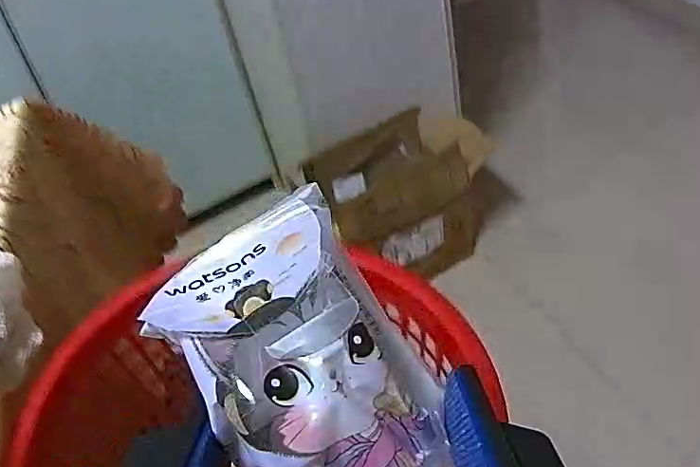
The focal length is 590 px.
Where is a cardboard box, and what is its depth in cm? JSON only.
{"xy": [396, 189], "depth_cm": 97.7}
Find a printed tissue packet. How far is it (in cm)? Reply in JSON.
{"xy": [318, 395], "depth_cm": 11.1}
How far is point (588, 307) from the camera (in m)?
0.999
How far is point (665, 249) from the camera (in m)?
1.050
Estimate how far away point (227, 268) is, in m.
0.122
